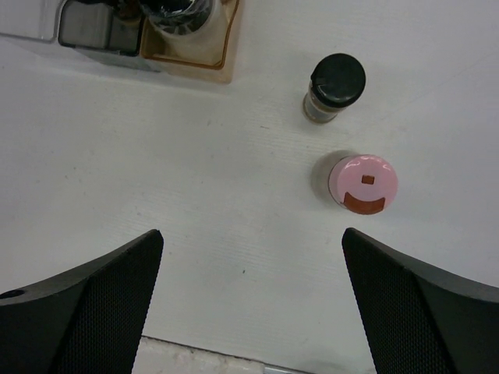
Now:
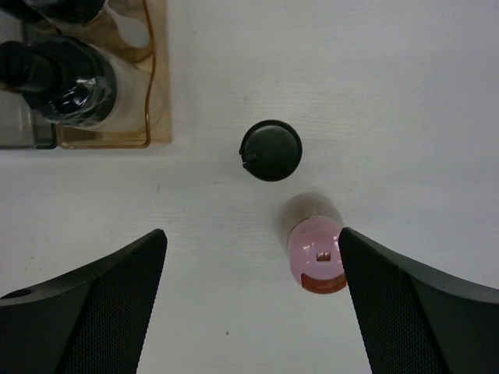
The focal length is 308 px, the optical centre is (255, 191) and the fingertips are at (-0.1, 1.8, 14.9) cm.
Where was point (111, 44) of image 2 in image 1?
out of view
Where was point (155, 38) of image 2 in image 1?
out of view
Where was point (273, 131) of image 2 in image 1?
[346, 61]
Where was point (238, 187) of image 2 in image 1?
[282, 134]
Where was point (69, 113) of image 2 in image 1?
[175, 11]
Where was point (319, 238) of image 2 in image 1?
[365, 162]
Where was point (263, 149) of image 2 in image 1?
[333, 75]
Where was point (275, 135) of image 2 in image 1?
[347, 64]
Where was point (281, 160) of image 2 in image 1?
[345, 89]
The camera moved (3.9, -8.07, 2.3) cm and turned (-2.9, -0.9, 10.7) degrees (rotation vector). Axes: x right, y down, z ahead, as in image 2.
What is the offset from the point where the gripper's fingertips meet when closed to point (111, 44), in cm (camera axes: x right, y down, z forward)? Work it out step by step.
Same point in image 1: out of view, so can't triangulate
Depth: about 26.4 cm
Right of the camera: about -12.6 cm
Down from the camera: about -12.8 cm
From the fingertips = (right, down, depth) - fingertips = (-12.6, -12.8, 26.4) - (-0.1, 1.8, 14.9) = (-12.5, -14.6, 11.5) cm
Is that point where the fingertips would close? no
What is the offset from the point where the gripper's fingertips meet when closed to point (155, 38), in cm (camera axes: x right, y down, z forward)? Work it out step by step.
Same point in image 1: out of view, so can't triangulate
Depth: about 27.8 cm
Right of the camera: about -9.2 cm
Down from the camera: about -14.0 cm
From the fingertips = (right, down, depth) - fingertips = (-9.2, -14.0, 27.8) - (-0.1, 1.8, 14.9) = (-9.1, -15.8, 12.9) cm
Is that point where the fingertips would close? no
